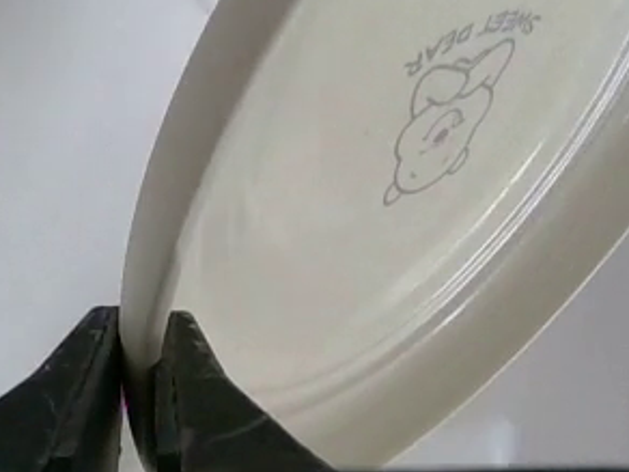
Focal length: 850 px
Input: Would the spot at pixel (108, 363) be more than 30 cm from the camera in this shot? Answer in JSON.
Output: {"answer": false}
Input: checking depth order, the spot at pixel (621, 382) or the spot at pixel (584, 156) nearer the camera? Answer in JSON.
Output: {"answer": "spot at pixel (584, 156)"}
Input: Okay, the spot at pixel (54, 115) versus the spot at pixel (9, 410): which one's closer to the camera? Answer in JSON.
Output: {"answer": "spot at pixel (9, 410)"}
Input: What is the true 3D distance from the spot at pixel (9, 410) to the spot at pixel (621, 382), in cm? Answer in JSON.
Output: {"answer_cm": 46.6}
